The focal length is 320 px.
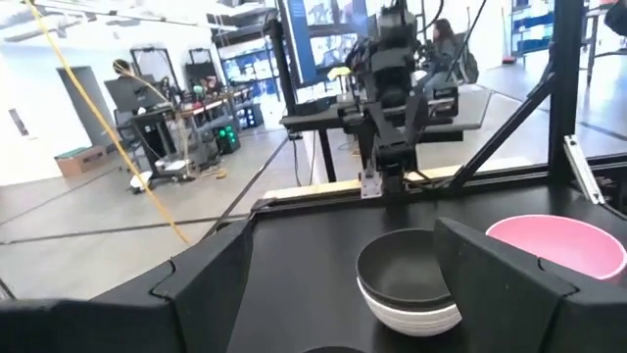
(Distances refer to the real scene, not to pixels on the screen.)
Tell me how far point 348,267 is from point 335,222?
0.170m

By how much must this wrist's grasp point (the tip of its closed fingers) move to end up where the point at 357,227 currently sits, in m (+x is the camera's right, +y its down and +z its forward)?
(0.080, 0.087, 0.587)

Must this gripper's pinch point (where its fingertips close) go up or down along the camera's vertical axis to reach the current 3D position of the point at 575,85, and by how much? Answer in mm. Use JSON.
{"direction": "up", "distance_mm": 205}

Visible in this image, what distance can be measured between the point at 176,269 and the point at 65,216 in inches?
190.97

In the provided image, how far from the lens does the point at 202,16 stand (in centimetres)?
537.0

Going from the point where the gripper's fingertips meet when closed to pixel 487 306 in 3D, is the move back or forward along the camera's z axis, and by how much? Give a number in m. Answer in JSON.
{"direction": "back", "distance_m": 0.030}

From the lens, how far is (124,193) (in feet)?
13.713

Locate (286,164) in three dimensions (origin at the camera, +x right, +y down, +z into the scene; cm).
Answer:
(-36.3, -18.8, 392.0)

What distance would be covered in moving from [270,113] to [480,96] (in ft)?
15.790

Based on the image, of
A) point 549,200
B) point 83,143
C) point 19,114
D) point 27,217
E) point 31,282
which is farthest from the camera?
point 83,143

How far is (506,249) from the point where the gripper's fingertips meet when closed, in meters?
0.048

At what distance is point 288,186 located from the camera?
128.08 inches

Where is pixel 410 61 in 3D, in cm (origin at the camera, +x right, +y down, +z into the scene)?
(14.7, -18.3, 48.8)

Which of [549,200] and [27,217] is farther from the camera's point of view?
[27,217]

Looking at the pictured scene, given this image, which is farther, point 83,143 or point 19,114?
point 83,143

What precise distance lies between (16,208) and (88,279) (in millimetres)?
3297

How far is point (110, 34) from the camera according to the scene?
5.022m

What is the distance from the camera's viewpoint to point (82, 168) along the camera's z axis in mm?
5297

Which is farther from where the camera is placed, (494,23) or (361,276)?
(494,23)

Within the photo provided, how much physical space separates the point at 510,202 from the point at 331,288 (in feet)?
1.389

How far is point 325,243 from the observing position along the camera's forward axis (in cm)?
66.5

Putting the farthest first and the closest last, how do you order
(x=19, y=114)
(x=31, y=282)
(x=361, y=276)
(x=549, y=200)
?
(x=19, y=114) > (x=31, y=282) > (x=549, y=200) > (x=361, y=276)

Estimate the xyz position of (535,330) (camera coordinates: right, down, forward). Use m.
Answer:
(0.045, 0.031, 0.065)

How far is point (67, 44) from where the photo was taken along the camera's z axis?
487.2 centimetres

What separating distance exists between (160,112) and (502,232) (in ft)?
13.906

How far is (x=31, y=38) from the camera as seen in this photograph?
16.316 feet

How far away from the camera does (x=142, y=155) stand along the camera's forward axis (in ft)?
15.226
